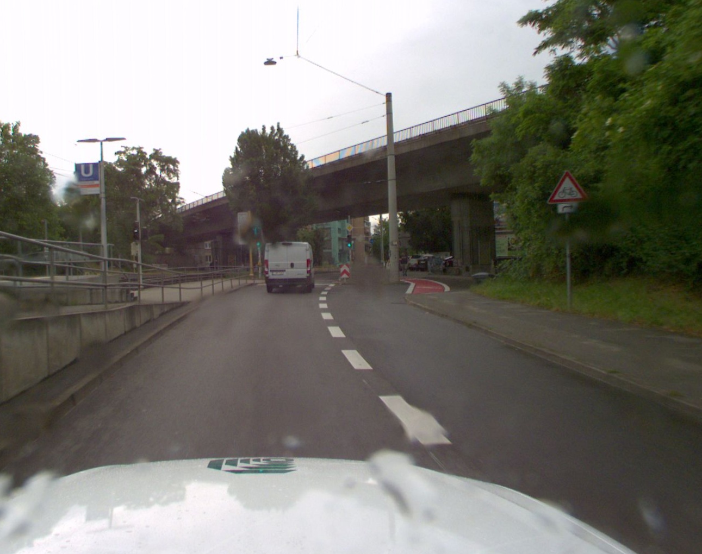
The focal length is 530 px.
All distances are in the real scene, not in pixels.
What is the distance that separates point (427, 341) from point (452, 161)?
33.0 metres

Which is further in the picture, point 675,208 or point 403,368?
point 675,208

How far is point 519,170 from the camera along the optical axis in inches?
632

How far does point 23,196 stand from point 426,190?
34.0 metres

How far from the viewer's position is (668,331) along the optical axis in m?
9.90

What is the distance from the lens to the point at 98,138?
1404 centimetres

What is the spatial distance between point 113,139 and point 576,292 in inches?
511

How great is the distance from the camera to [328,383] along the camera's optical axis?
6.62m

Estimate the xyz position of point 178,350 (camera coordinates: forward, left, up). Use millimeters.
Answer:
(8397, 2909, -1201)

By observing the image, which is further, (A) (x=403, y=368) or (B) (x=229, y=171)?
(B) (x=229, y=171)

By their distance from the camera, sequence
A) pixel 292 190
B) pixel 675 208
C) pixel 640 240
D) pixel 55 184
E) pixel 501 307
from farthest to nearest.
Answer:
pixel 55 184, pixel 292 190, pixel 501 307, pixel 640 240, pixel 675 208

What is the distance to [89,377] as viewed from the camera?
5.78 m

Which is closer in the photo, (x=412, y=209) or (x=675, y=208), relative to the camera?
(x=675, y=208)

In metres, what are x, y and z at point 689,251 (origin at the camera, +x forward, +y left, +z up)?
(11.12, -5.94, 0.50)

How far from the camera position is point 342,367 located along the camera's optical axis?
7569mm

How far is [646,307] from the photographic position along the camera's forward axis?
448 inches

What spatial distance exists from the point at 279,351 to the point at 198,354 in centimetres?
133

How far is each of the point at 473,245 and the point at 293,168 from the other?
15603mm

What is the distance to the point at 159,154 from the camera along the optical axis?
2541 inches

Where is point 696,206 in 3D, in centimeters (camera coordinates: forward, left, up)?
(1002, -548, 119)

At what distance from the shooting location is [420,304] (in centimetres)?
1668

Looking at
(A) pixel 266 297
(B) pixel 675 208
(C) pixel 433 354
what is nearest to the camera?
(C) pixel 433 354

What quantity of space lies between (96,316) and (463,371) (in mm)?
5393
